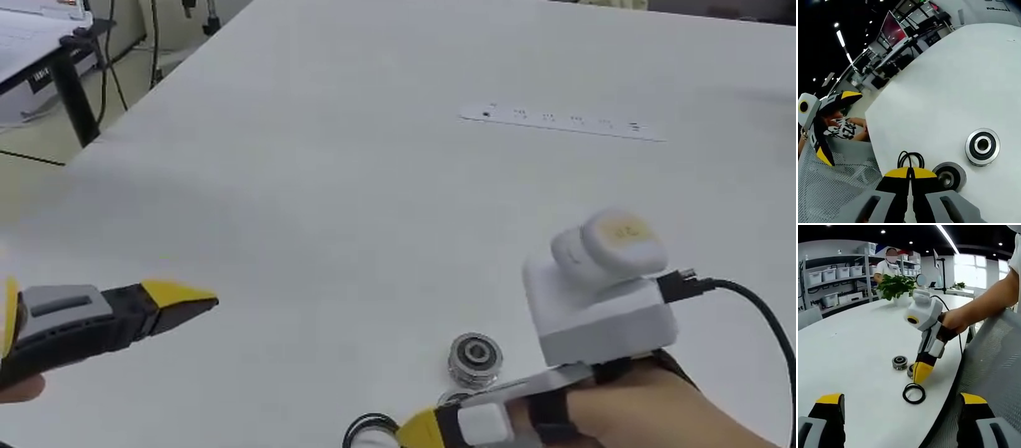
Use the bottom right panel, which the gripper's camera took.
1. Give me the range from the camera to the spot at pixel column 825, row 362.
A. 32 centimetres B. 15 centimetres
A
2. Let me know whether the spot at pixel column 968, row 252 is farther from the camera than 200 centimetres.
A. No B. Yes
B
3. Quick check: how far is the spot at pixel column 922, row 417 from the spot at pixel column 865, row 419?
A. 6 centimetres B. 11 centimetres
B
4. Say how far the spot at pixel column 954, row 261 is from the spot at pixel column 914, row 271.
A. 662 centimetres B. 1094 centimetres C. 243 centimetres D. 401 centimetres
C
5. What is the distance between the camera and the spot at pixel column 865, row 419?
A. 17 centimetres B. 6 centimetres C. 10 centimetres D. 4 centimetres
A
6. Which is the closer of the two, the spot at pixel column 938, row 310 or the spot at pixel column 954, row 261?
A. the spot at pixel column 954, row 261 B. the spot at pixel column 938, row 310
B
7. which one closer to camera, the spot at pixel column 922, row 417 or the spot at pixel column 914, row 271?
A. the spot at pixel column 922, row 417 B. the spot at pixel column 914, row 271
A
